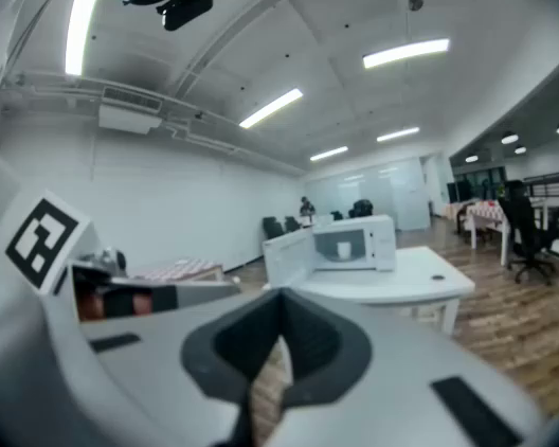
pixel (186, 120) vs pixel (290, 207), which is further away Pixel (290, 207).
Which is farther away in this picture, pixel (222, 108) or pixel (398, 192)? Pixel (398, 192).
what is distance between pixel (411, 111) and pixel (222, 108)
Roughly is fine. 5.3 metres.
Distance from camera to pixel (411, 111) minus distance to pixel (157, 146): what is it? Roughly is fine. 0.8 metres.
